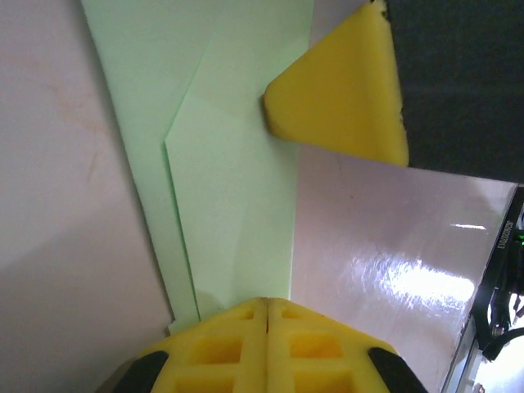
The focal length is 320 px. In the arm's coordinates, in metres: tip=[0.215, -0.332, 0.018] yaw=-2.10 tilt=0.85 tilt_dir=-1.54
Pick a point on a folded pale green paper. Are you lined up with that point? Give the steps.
Folded pale green paper: pixel (222, 164)
Where the gripper would land if it went straight down: (255, 310)
Error right in the image: about -0.012 m
Error up in the image: about 0.044 m
Image right, in the arm's axes = (cos(yaw), sin(yaw)) = (cos(-2.10), sin(-2.10)) = (-0.505, -0.863)
Image up, in the arm's axes = (-sin(yaw), cos(yaw)) = (0.863, -0.505)
Move = error right * image right + error up * image up = -0.012 * (-0.505, -0.863) + 0.044 * (0.863, -0.505) = (0.044, -0.012) m
Goal = tip + move = (0.215, -0.332) + (0.044, -0.012) = (0.259, -0.344) m
Length of the move = sqrt(0.044^2 + (-0.012)^2) = 0.046 m
Lined up (within 0.02 m)? 0.046 >= 0.02, so no
